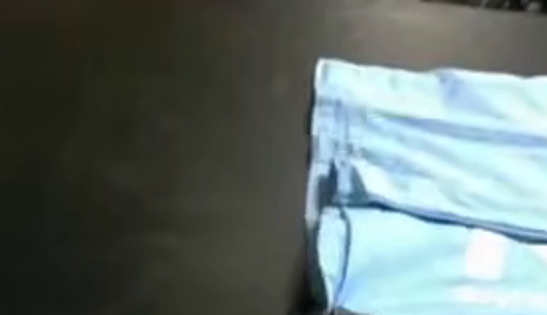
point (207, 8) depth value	0.527 m
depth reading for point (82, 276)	0.238 m
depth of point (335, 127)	0.353 m
